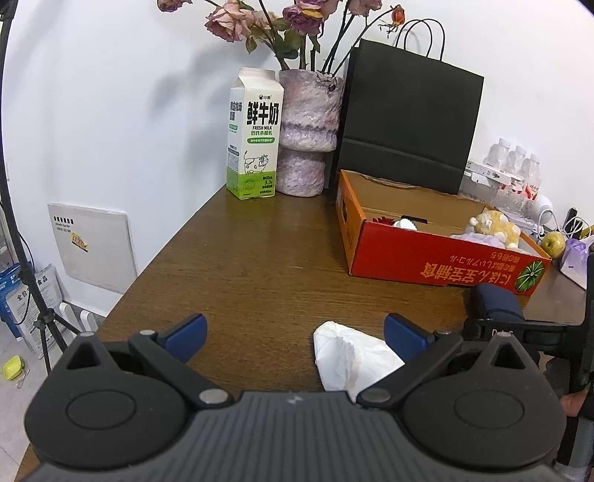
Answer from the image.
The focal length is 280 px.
Compared with pixel (105, 139), is pixel (360, 215) farther from the camera? Answer yes or no.
no

Is the distance from the camera to pixel (525, 316) greater than the distance to pixel (243, 336)? Answer yes or no.
yes

Give me the depth of pixel (263, 114).
16.5 inches

What's the depth to pixel (96, 268)?
32.2 inches

From this vantage point, how far off is pixel (515, 171)?
20.6 inches

Pixel (360, 215) from pixel (96, 268), distance?
37.9 inches

Find the real distance, not the image one, between pixel (243, 336) and pixel (263, 114).
13.9 inches

